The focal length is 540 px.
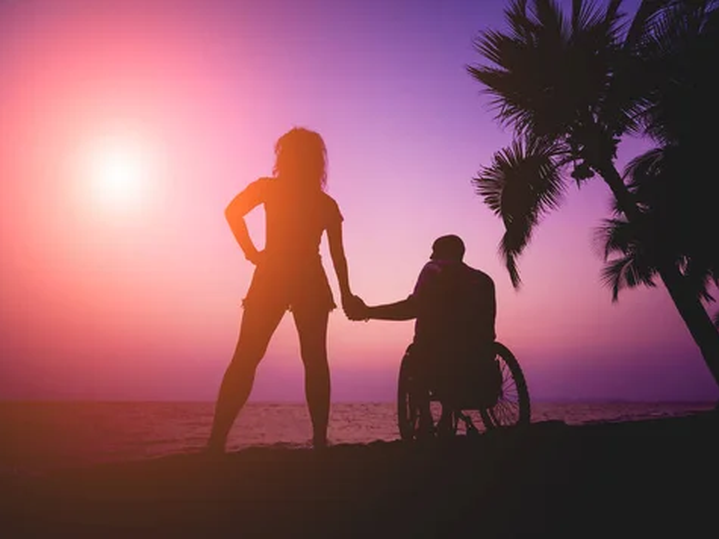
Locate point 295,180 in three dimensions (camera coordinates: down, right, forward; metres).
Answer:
(-0.70, -0.50, 4.31)

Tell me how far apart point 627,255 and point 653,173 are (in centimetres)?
712

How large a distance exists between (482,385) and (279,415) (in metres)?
55.9

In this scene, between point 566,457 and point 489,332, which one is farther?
point 489,332

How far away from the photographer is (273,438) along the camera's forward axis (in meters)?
24.5

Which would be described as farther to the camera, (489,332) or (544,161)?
(544,161)

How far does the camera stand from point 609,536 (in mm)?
1899

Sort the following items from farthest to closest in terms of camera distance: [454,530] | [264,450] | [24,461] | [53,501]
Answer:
[24,461] > [264,450] > [53,501] > [454,530]

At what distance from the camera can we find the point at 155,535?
2102mm

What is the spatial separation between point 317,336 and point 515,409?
1830mm

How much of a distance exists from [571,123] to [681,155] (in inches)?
94.5

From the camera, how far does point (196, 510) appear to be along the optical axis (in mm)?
2401

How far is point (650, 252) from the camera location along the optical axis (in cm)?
887

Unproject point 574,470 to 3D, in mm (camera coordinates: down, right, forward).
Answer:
(1047, 1123, 2768)

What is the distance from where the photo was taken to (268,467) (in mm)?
3238

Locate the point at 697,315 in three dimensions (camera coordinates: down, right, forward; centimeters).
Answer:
(74, 542, 840)

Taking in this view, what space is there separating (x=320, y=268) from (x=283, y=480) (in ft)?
5.78

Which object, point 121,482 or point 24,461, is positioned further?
point 24,461

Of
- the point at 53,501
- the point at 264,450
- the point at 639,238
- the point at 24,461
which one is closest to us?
the point at 53,501

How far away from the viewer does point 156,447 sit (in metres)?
19.5

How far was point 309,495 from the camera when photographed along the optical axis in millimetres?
2585

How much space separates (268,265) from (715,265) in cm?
892

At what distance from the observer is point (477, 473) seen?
2.81 meters
